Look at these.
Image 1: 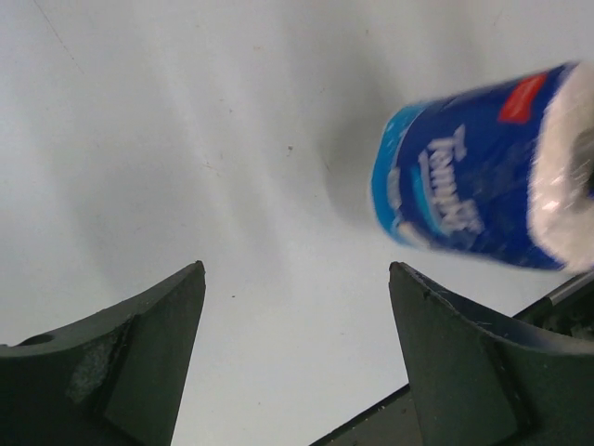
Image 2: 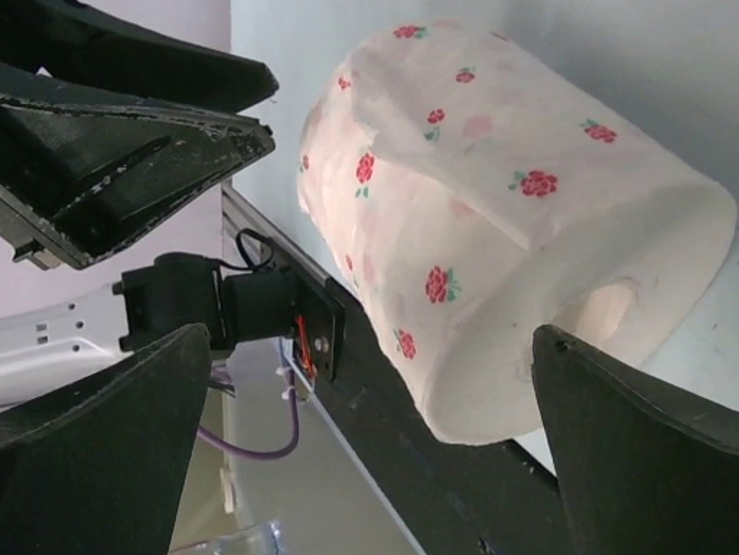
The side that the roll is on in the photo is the right.
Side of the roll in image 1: right.
